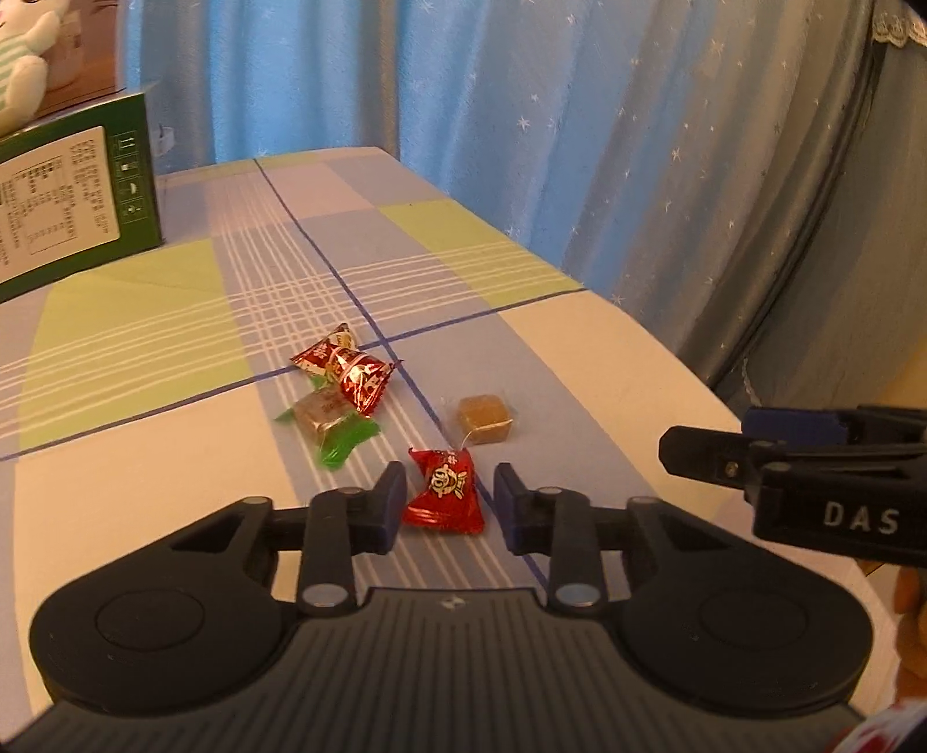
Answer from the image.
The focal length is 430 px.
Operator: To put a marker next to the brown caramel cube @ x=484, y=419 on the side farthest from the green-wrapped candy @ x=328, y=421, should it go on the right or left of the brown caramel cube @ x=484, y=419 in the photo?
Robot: right
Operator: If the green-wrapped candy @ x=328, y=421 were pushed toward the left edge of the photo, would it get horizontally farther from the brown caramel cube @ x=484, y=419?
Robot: yes
